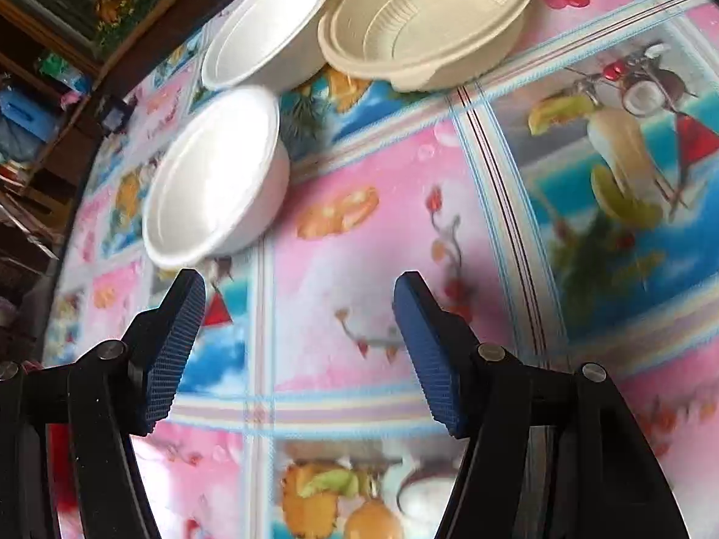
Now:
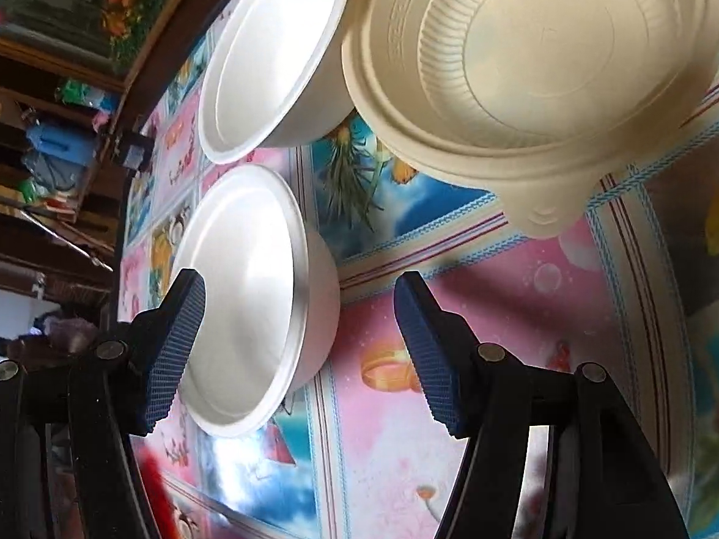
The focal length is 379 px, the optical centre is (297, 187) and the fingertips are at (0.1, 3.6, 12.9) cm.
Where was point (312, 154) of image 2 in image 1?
[281, 101]
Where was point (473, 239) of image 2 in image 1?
[380, 138]
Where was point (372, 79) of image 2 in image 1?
[334, 41]
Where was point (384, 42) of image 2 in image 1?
[344, 27]
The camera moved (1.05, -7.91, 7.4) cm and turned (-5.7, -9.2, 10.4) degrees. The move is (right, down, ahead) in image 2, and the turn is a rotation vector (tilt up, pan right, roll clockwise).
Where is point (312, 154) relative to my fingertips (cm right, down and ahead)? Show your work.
Match in image 1: (281, 101)
Lens distortion: small
With the camera's turn undone = (281, 101) rotated by (5.7, 9.2, -10.4) degrees = (323, 59)
Shift in y = 59 − 154 = -95 px
Pixels from centre = 59 − 187 = -128 px
Depth = (focal length × move down − pixels from centre × move ahead) ÷ shift = (379 × (-7.91) − (-128) × 7.4) ÷ (-95) = (-2997.89 − (-947.2)) ÷ (-95) = -2050.69 ÷ (-95) = 21.6 cm
Right of the camera = (x − centre x) × depth ÷ focal length = (312 − 297) × 21.6 ÷ 379 = 0.9 cm
Down from the camera = (y − centre y) × depth ÷ focal length = (154 − 187) × 21.6 ÷ 379 = -1.9 cm
Offset = (right, down, depth) − fingertips = (0.9, -1.9, 21.6) − (0.1, 3.6, 12.9) = (0.8, -5.5, 8.7) cm
Is that point where the fingertips would close? no
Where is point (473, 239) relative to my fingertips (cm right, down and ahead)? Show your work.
Match in image 1: (380, 138)
Lens distortion: noticeable, but triangulation still works here
With the camera's turn undone = (380, 138) rotated by (5.7, 9.2, -10.4) degrees = (434, 75)
Shift in y = 75 − 239 = -164 px
Pixels from centre = 75 − 187 = -112 px
Depth = (focal length × move down − pixels from centre × move ahead) ÷ shift = (379 × (-7.91) − (-112) × 7.4) ÷ (-164) = (-2997.89 − (-828.8)) ÷ (-164) = -2169.09 ÷ (-164) = 13.2 cm
Right of the camera ≈ 6.7 cm
Down from the camera ≈ 2.0 cm
Offset = (right, down, depth) − fingertips = (6.7, 2.0, 13.2) − (0.1, 3.6, 12.9) = (6.6, -1.6, 0.3) cm
Is that point where the fingertips would close? no
